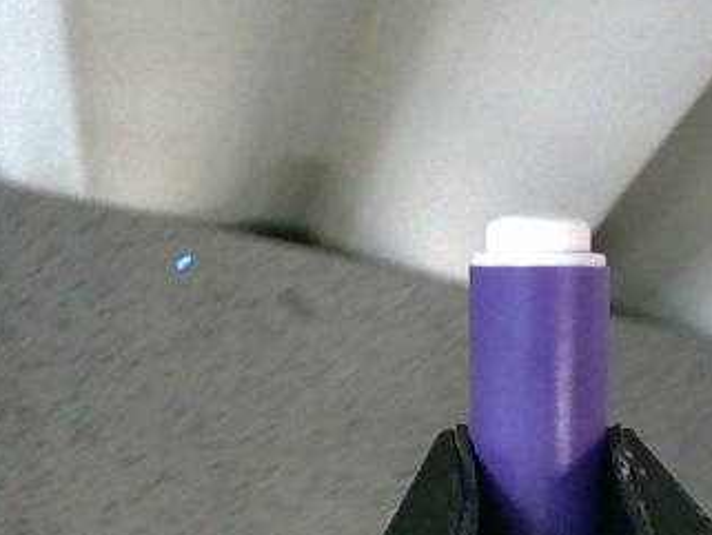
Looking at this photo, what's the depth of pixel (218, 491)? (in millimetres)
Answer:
~280 millimetres
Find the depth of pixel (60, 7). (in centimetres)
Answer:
~25 centimetres
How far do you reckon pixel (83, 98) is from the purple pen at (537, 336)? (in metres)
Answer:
~0.24 metres
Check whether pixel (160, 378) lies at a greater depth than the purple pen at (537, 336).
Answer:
Yes
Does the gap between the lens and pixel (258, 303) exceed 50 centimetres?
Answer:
No
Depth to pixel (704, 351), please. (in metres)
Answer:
~0.35 metres
